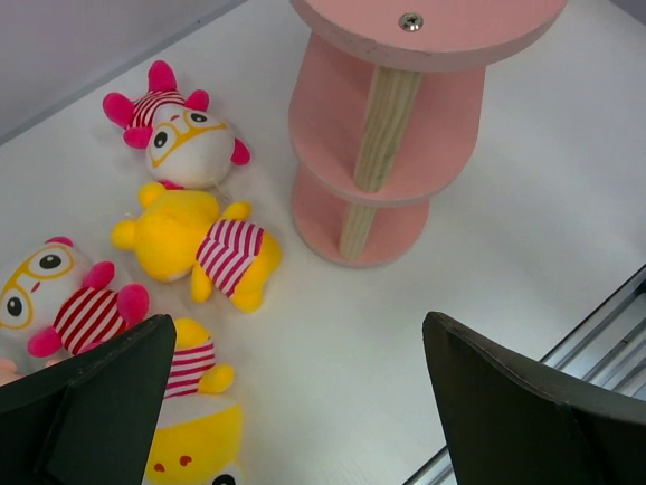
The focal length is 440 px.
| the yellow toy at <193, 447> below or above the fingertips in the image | Below |
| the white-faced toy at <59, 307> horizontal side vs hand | Left |
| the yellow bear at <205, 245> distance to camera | 50 cm |
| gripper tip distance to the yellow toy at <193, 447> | 33 cm |
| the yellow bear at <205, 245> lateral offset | 11 cm to the left |
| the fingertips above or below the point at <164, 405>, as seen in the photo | Above |
